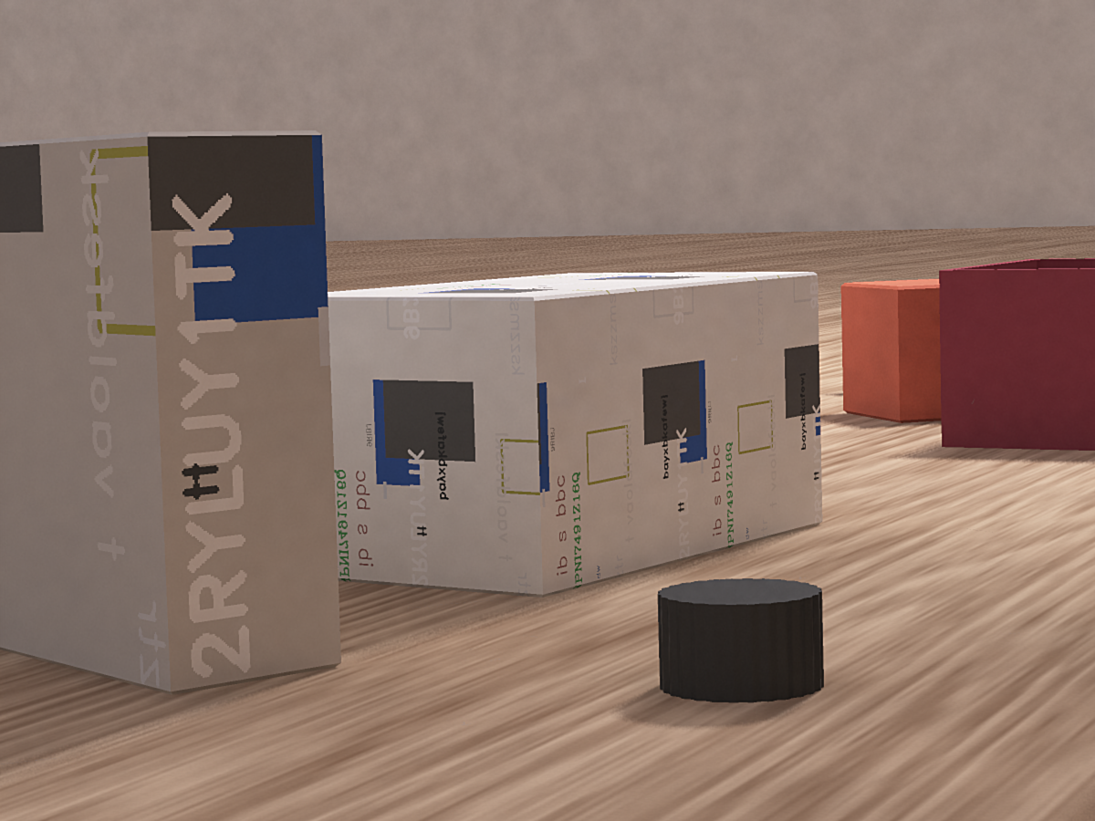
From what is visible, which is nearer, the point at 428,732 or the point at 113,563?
the point at 428,732

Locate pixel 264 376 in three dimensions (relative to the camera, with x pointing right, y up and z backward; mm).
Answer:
(-50, 6, -445)

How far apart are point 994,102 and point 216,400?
12.876 ft

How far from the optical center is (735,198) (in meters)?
4.463

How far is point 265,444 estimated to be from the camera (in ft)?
1.461

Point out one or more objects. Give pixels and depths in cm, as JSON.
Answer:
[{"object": "cap", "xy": [741, 639], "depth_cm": 41.6}]

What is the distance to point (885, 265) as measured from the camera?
2.551 m

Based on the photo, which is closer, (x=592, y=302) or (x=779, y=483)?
(x=592, y=302)

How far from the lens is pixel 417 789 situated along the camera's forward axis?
362mm

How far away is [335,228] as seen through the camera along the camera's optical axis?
190.05 inches

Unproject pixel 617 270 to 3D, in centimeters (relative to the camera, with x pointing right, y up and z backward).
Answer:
(7.3, 14.6, -262.3)

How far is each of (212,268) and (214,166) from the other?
18mm

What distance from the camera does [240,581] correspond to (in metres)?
0.444

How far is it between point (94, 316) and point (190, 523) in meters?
0.042

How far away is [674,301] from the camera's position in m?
0.569

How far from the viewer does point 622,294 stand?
551 millimetres

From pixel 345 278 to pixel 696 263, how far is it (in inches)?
16.43

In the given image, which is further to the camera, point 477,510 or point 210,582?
point 477,510
